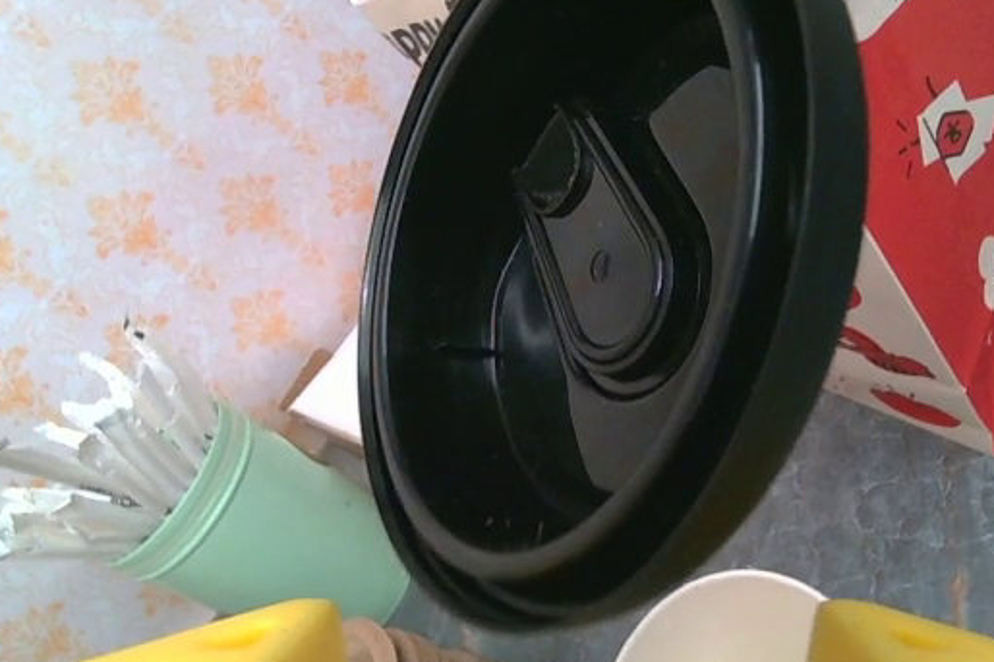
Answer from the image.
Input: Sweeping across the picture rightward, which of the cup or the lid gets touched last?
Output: The lid.
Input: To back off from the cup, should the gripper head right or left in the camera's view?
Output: Right.
